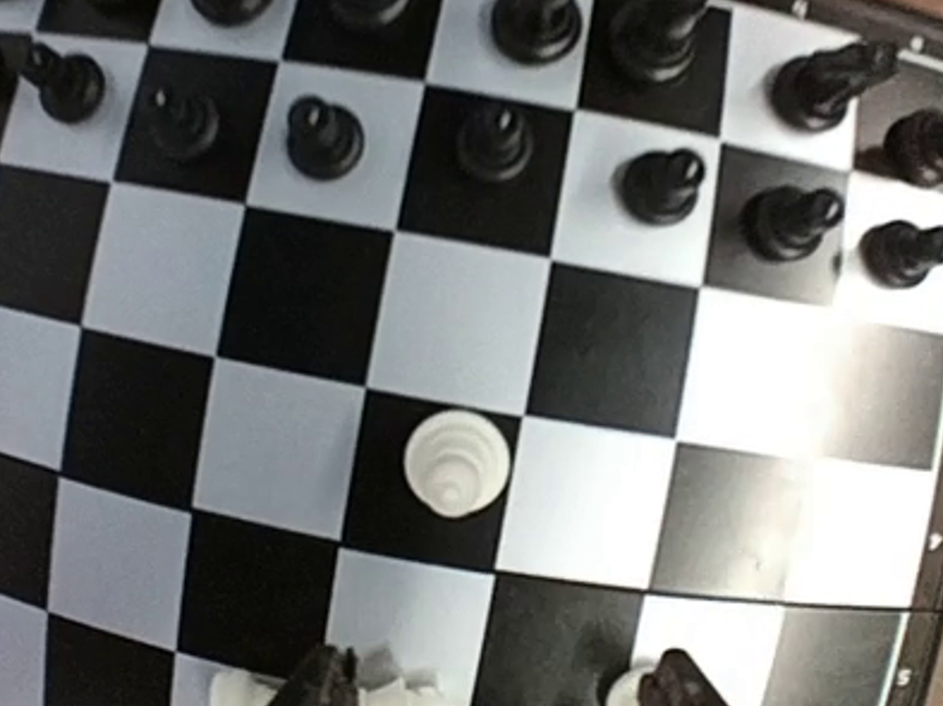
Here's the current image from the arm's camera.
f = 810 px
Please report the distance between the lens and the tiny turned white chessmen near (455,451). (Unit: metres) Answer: around 0.155 m
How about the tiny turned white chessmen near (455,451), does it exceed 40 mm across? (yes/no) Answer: no
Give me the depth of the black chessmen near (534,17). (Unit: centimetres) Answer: around 15.5 cm
